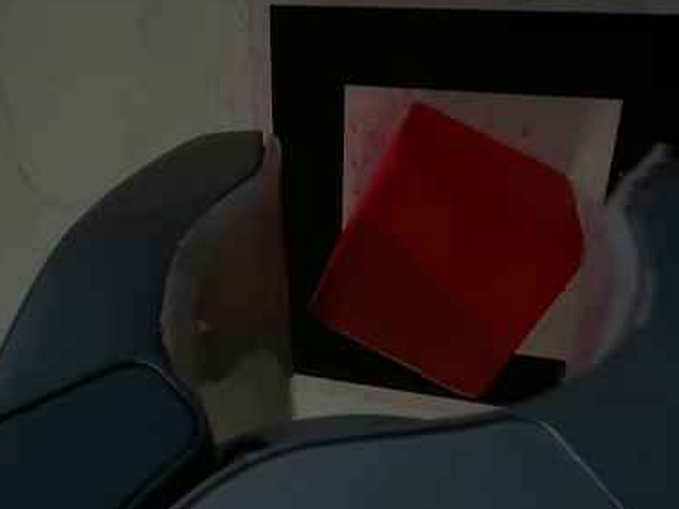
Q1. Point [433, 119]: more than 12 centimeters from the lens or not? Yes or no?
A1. yes

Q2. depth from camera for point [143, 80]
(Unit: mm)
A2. It's 176 millimeters away.

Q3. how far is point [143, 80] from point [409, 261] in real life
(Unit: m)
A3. ~0.089 meters

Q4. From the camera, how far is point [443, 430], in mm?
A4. Depth: 64 millimeters.

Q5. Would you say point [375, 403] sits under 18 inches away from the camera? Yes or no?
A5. yes

